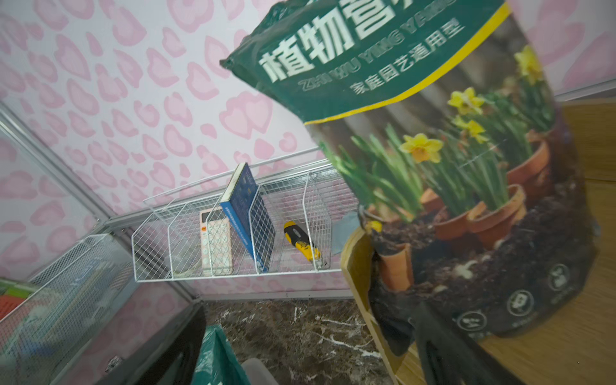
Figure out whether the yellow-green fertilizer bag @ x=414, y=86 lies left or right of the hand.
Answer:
Right.
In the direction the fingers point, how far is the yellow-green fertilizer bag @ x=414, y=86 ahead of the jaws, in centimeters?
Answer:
Approx. 10 cm.
